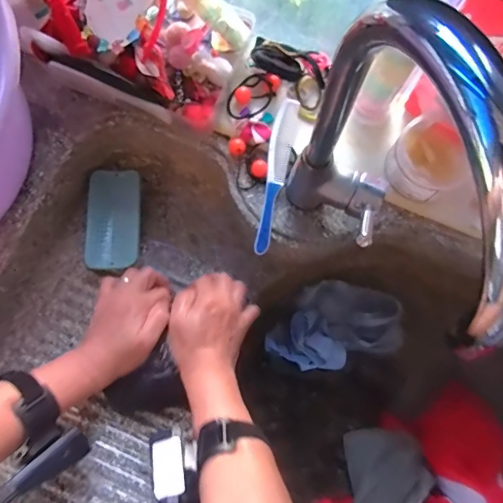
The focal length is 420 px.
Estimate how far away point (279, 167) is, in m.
0.49
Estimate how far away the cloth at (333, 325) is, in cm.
61.3
